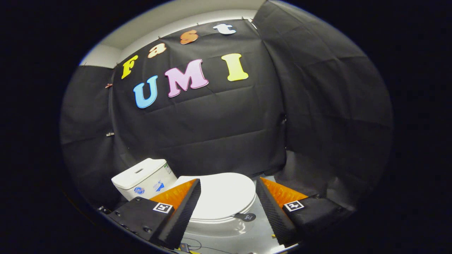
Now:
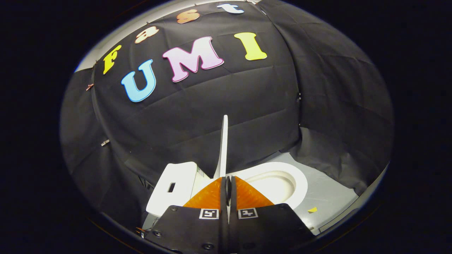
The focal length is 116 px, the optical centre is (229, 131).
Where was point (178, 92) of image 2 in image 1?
[171, 105]
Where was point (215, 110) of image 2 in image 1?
[198, 124]
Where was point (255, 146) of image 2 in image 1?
[232, 162]
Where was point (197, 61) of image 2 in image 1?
[188, 81]
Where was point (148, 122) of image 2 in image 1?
[146, 126]
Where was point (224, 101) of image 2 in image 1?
[206, 117]
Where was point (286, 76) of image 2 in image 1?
[269, 95]
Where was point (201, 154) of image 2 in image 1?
[183, 161]
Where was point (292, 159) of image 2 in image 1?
[274, 181]
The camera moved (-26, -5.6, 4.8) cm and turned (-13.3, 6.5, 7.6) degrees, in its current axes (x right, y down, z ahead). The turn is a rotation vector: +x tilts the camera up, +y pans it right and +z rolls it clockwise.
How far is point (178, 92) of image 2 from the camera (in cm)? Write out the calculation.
In image 1: (171, 105)
Lens distortion: too large to triangulate
Depth ≈ 64.3 cm
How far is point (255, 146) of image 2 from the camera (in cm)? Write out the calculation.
In image 1: (232, 162)
Lens distortion: too large to triangulate
Depth ≈ 89.0 cm
